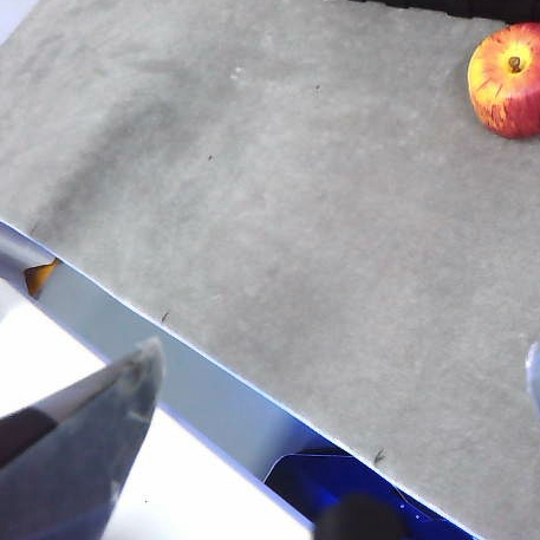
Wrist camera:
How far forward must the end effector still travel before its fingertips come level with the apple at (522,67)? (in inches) Approx. 9.9 inches
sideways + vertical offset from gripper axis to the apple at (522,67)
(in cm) Right by 11.3 centimetres, up by 6.1 centimetres
